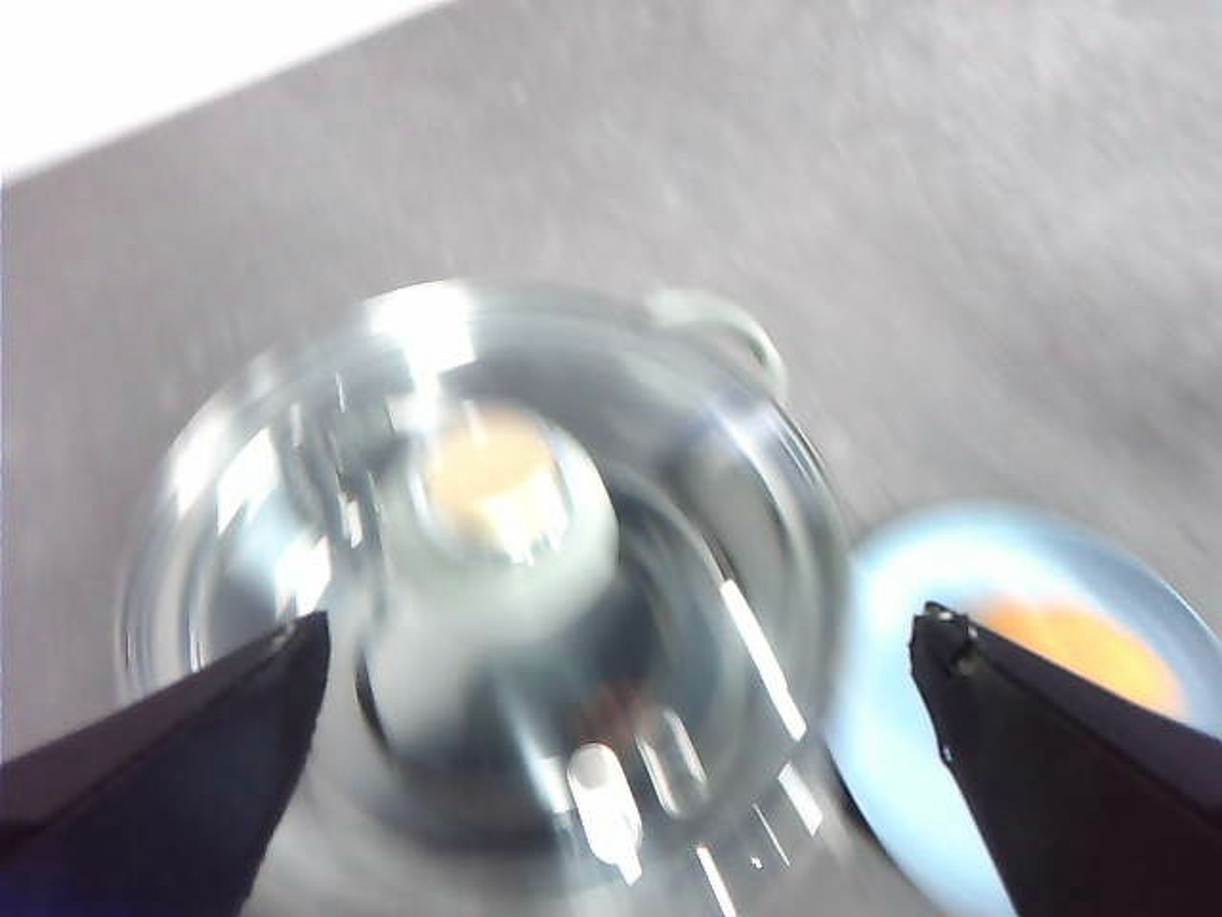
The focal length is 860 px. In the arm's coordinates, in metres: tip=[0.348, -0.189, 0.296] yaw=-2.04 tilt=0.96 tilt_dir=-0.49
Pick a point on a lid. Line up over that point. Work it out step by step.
Lid: pixel (554, 514)
Where the gripper would land: (613, 848)
Offset right in the image ≈ -0.017 m
Offset up in the image ≈ 0.076 m
Image right, in the arm's axes = (cos(yaw), sin(yaw)) = (cos(-2.04), sin(-2.04)) = (-0.452, -0.892)
Image up, in the arm's axes = (-sin(yaw), cos(yaw)) = (0.892, -0.452)
Move = offset right · image right + offset up · image up = -0.017 · (-0.452, -0.892) + 0.076 · (0.892, -0.452) = (0.075, -0.019) m
Target = tip + move = (0.348, -0.189) + (0.075, -0.019) = (0.423, -0.208) m
Length of the move = √(0.075² + (-0.019)²) = 0.077 m
Lined up before moving (within 0.02 m)? 0.077 ≥ 0.02, so no
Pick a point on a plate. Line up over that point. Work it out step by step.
Plate: pixel (957, 554)
Where the gripper would land: (613, 848)
Offset right in the image ≈ 0.178 m
Offset up in the image ≈ 0.160 m
Image right, in the arm's axes = (cos(yaw), sin(yaw)) = (cos(-2.04), sin(-2.04)) = (-0.452, -0.892)
Image up, in the arm's axes = (-sin(yaw), cos(yaw)) = (0.892, -0.452)
Move = offset right · image right + offset up · image up = 0.178 · (-0.452, -0.892) + 0.160 · (0.892, -0.452) = (0.062, -0.231) m
Target = tip + move = (0.348, -0.189) + (0.062, -0.231) = (0.410, -0.420) m
Length of the move = √(0.062² + (-0.231)²) = 0.239 m
Lined up before moving (within 0.02 m)? 0.239 ≥ 0.02, so no
